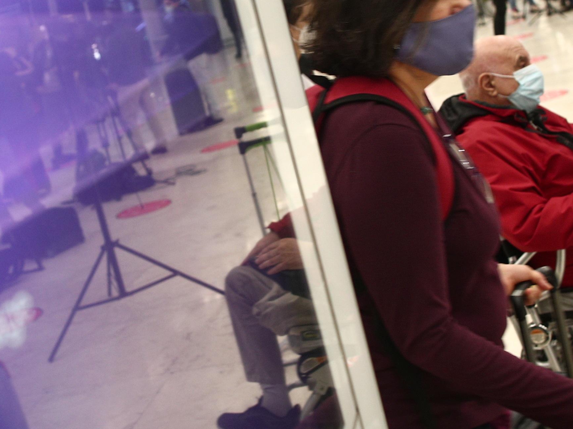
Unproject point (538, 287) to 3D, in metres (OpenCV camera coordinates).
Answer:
(0.54, 0.15, 1.99)

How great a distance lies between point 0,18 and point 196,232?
17.0 inches

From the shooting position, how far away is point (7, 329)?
585mm

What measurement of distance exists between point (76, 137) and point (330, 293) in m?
0.68

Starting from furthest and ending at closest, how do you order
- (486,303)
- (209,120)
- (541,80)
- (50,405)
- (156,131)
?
(541,80) → (486,303) → (209,120) → (156,131) → (50,405)

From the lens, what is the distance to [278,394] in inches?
48.0

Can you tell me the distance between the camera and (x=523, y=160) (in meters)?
2.67

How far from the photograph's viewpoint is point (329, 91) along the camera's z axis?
148 centimetres

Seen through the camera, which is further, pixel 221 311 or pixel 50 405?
pixel 221 311

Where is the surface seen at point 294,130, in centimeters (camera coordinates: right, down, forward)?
(1, -13, 135)

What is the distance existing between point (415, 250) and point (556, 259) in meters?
1.37

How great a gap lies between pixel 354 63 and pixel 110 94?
2.30 feet

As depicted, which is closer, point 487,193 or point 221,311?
point 221,311

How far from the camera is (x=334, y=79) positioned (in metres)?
1.53

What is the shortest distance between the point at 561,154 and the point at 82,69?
2.15 m

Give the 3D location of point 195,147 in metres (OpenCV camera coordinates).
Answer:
(-0.12, -0.08, 1.12)

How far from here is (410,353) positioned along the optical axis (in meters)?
1.37

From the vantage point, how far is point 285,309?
1278 millimetres

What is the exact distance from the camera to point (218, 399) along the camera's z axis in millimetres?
1041

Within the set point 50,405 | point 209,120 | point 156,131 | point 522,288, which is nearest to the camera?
point 50,405

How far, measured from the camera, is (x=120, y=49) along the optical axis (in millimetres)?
915

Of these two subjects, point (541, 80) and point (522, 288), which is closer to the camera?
point (522, 288)

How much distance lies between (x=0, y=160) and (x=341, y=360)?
865 mm
